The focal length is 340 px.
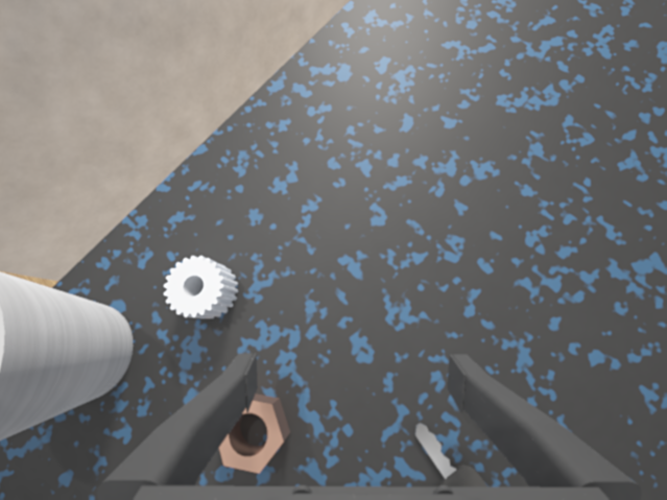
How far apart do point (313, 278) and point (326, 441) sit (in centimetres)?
9.0

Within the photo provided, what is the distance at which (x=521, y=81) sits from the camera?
226 millimetres

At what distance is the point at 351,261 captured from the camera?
20.6cm

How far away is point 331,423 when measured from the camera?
18.6 centimetres

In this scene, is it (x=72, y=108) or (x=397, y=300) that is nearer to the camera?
(x=397, y=300)

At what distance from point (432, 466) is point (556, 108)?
0.753 ft

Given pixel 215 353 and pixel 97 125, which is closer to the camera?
pixel 215 353

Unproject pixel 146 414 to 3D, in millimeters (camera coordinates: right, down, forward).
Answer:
(-108, 95, 194)

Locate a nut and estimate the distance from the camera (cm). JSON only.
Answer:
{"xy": [248, 452], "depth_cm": 17.5}

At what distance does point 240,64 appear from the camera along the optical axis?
67.1 cm

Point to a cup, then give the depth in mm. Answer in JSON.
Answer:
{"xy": [54, 352], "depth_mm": 143}

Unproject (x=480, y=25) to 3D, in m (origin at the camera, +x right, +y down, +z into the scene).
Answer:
(0.104, -0.159, 0.239)

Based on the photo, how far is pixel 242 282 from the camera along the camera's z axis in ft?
0.684

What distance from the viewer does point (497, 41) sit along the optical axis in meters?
0.235

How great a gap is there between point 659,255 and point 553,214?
60mm

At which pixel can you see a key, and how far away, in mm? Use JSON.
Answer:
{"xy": [443, 462], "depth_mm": 174}

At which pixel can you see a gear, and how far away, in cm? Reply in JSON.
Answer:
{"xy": [192, 285], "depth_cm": 19.7}

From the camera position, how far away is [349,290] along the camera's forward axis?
0.202 metres

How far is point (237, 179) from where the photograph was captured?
22.6 centimetres

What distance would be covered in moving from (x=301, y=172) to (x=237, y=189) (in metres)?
0.044
